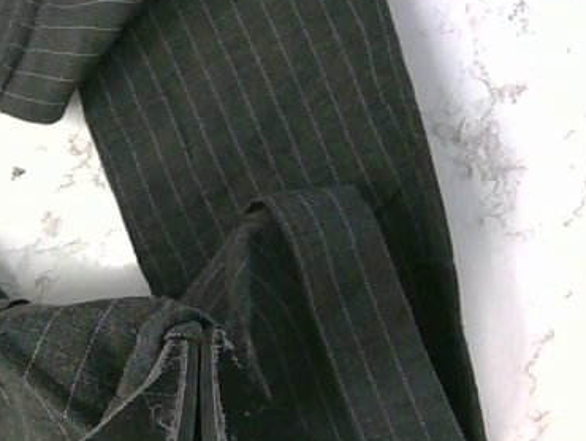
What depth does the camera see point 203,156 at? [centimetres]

approximately 28.6 cm

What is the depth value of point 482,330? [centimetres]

approximately 27.6 cm

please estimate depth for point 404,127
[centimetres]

approximately 26.5 cm

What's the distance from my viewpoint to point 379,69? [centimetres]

approximately 26.5 cm

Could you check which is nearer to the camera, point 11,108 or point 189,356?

point 189,356

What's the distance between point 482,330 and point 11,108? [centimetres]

approximately 23.5 cm

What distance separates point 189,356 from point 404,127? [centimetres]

approximately 17.1 cm

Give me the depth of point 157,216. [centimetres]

approximately 28.9 cm

